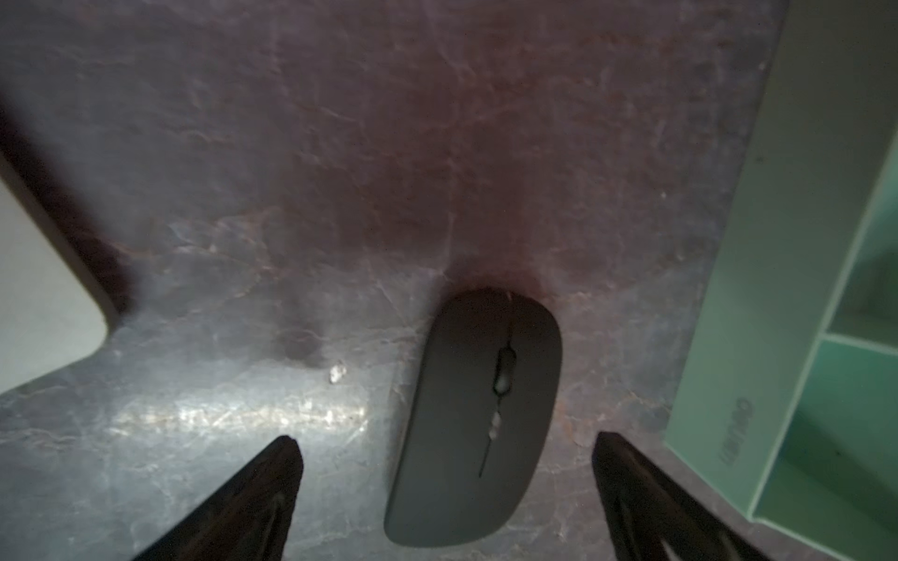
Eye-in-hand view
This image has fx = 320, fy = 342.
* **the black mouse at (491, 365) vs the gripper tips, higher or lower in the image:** Higher.
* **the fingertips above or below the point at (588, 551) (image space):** Above.
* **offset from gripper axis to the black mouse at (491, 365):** Right by 1.7 centimeters; up by 0.5 centimeters.
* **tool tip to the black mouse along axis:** 3.1 centimeters.
